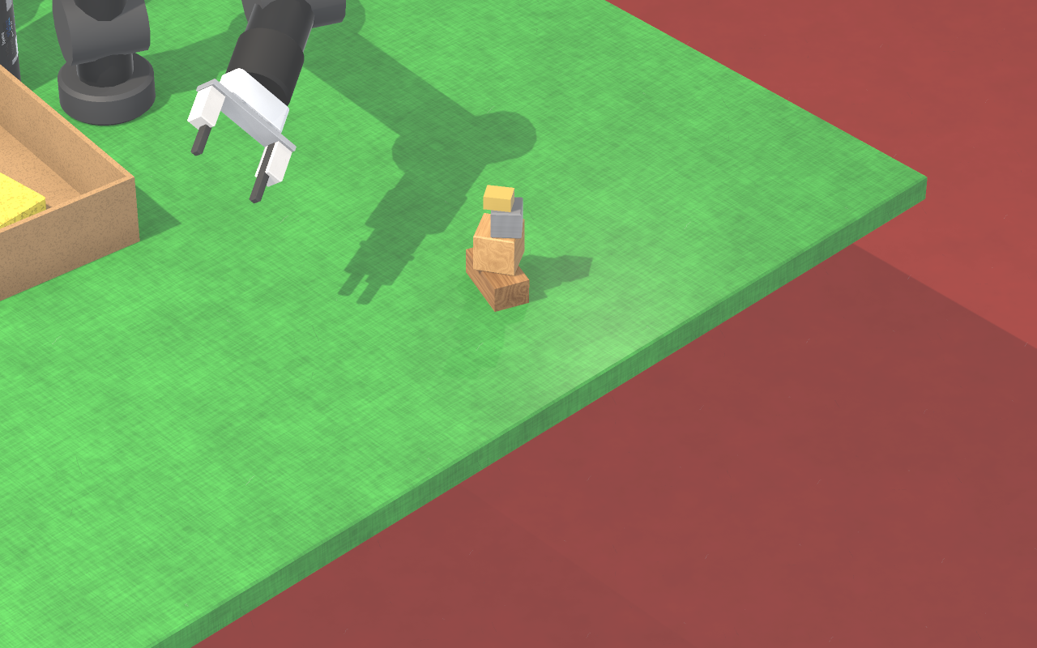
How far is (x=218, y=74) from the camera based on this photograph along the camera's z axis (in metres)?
3.427

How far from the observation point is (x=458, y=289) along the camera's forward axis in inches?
123.61

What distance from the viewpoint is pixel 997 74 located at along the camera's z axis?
4881 millimetres

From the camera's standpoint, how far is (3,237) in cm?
308.6

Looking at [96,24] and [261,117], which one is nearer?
[261,117]

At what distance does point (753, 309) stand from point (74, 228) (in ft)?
4.873

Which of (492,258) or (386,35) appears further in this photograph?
(386,35)

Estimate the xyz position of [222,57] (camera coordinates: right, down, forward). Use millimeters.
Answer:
(-305, -275, 3453)

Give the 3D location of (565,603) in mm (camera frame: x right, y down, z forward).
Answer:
(55, 332, 3974)

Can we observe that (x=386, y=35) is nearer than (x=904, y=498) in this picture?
Yes

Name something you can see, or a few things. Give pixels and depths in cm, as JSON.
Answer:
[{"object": "block", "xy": [508, 221], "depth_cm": 308.0}]

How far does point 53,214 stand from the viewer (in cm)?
311.1

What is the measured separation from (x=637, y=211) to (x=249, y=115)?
1.439ft

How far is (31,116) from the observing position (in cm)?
327.8

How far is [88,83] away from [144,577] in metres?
0.705

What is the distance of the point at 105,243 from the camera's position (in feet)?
10.405

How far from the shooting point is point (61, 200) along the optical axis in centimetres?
324.6

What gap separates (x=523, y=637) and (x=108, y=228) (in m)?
0.974
